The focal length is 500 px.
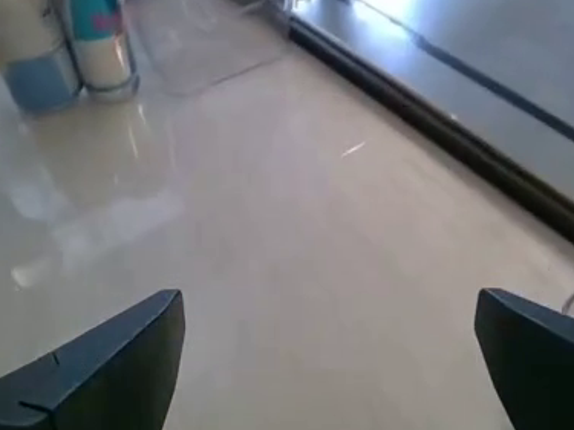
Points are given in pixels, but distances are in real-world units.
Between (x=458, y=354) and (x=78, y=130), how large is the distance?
0.368 metres

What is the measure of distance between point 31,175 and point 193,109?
0.154m

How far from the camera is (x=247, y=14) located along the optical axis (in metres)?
0.514

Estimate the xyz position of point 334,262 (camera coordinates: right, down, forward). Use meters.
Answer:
(0.034, 0.034, 0.357)

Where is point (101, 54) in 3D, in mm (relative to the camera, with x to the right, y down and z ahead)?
(-165, -143, 445)

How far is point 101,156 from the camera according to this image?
43.0 cm

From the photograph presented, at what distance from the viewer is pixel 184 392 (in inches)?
11.57

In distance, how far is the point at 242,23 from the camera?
0.518 metres

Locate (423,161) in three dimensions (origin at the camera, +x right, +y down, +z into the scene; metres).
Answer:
(0.117, -0.046, 0.428)

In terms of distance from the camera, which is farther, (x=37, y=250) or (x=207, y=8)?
(x=207, y=8)

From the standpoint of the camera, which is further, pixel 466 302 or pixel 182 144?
pixel 182 144

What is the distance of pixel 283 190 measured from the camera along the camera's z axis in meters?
0.405

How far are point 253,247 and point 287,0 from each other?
29.5 cm

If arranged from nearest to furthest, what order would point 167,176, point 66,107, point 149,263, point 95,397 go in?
point 95,397
point 149,263
point 167,176
point 66,107

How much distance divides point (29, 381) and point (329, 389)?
0.827 feet

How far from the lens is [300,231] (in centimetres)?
37.6

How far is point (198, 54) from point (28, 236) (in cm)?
25.6

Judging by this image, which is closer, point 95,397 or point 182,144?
point 95,397

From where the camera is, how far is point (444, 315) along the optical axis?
32.9 cm

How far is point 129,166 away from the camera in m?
0.423

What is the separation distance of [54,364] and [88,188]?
1.184 ft

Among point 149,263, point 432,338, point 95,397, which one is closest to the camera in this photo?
point 95,397

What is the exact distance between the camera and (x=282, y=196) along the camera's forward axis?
0.400 metres
